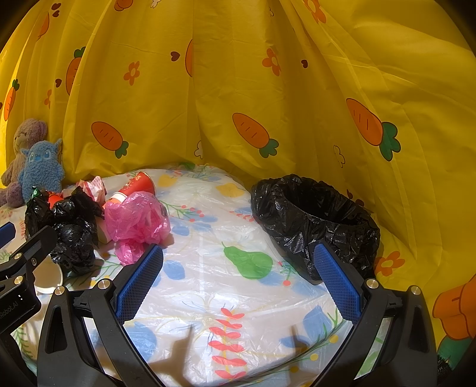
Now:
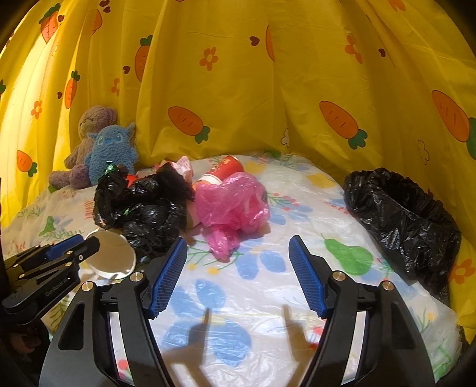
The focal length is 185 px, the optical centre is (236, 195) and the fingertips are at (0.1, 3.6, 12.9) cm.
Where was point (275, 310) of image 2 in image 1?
[174, 313]
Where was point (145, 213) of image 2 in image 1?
[64, 232]
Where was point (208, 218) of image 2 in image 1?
[115, 234]
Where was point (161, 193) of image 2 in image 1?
[77, 213]
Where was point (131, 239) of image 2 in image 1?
[53, 256]
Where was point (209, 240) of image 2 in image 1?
[118, 253]
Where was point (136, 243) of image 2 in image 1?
[57, 260]
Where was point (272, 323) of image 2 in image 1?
[173, 324]
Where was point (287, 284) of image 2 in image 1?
[185, 290]
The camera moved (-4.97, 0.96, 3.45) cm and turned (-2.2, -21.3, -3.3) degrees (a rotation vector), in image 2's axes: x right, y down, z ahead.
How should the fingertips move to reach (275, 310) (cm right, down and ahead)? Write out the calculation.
Match in image 1: (174, 313)
Lens distortion: too large to triangulate
Depth ~ 15.9 cm
Right of the camera ~ 3.9 cm
Down from the camera ~ 11.8 cm
From the fingertips = (right, down, depth) - fingertips = (3.9, 11.8, 15.9) - (0.1, 3.6, 12.9) = (3.8, 8.2, 3.0) cm
Between the fingers? no
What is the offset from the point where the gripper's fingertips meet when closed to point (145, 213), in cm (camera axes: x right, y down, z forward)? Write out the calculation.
Match in image 1: (64, 232)
Lens distortion: too large to triangulate
Depth ~ 20.2 cm
Right of the camera ~ -10.9 cm
Down from the camera ~ 2.2 cm
From the fingertips = (right, down, depth) - fingertips = (-10.9, 2.2, 20.2) - (0.1, 3.6, 12.9) = (-11.0, -1.4, 7.3) cm
Between the fingers? no
